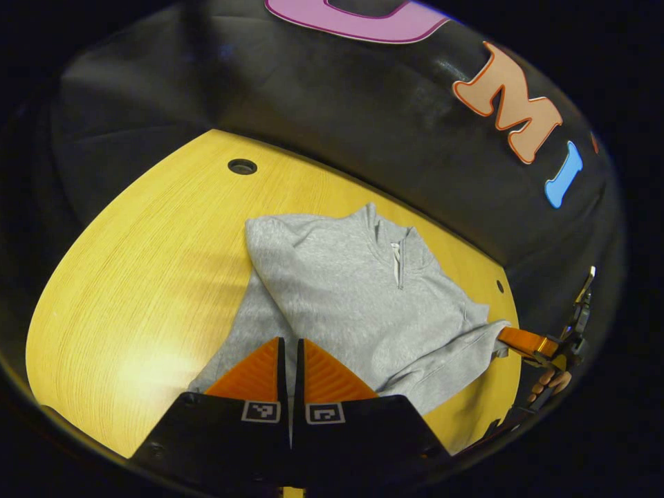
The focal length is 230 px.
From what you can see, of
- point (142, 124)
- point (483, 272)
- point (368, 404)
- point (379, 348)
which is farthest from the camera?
point (483, 272)

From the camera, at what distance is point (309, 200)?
38.6 cm

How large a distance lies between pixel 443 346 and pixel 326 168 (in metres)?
0.465

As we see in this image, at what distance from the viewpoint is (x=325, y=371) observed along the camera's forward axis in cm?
9.6

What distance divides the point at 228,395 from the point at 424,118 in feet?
1.500

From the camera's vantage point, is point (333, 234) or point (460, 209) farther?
point (460, 209)

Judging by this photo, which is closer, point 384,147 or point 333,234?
point 333,234

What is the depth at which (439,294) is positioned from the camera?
0.347m

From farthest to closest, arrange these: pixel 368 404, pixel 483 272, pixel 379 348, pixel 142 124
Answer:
pixel 483 272, pixel 142 124, pixel 379 348, pixel 368 404

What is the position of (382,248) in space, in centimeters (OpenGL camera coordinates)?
(8.4, 0.1, -35.6)

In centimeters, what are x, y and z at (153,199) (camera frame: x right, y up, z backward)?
(-25.3, 8.5, -23.7)

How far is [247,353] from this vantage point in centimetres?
17.0

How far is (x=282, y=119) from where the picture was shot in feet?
1.178

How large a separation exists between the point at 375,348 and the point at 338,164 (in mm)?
408

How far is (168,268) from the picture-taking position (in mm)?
194

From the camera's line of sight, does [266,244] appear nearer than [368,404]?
No

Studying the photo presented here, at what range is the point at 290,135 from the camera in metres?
0.399

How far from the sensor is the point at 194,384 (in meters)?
0.128

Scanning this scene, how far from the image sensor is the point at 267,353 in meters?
0.109

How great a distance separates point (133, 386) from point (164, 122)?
1.797 feet

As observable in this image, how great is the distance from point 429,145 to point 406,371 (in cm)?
41.2

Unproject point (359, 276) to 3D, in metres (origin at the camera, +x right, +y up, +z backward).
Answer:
(0.038, -0.042, -0.302)

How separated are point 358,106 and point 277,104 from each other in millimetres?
151
